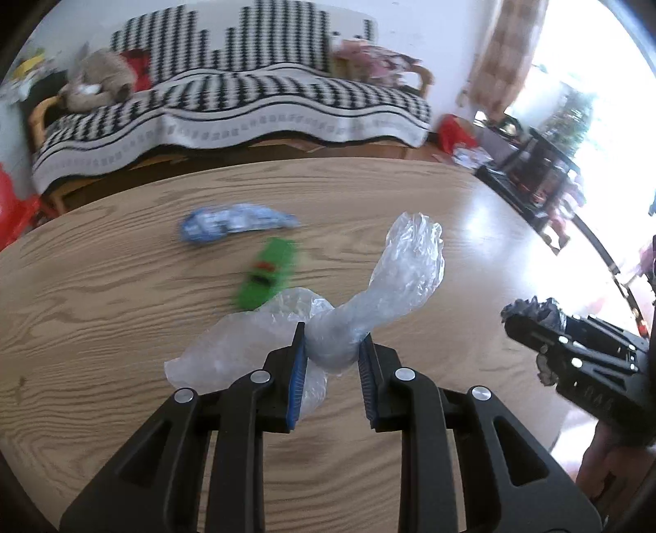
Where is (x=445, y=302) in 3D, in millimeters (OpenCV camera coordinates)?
(128, 40, 254)

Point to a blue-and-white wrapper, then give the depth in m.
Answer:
[234, 221], 0.249 m

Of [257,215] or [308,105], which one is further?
[308,105]

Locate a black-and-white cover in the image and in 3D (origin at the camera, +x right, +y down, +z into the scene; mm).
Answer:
[254, 102], at (-238, -518, 653)

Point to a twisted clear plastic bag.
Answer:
[410,262]

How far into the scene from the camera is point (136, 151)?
22.21 inches

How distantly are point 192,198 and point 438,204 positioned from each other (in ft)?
1.235

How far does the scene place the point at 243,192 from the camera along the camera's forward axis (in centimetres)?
31.4

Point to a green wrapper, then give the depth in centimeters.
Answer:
[269,272], 21.2 centimeters

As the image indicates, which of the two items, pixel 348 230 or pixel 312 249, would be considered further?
pixel 348 230

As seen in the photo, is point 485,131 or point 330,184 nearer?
point 330,184

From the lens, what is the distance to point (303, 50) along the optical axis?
3.047 feet

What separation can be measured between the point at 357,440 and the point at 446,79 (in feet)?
7.794

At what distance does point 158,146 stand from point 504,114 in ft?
8.443

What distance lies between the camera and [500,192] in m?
1.032

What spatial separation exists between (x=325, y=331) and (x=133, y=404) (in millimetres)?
176

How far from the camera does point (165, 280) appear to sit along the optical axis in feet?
0.691

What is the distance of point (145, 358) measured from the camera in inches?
6.29

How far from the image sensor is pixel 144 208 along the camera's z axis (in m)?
0.268

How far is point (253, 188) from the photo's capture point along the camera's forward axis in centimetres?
32.3

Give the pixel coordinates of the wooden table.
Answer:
[103, 294]

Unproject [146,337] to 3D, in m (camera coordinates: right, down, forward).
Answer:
(-0.160, 0.062, 0.171)
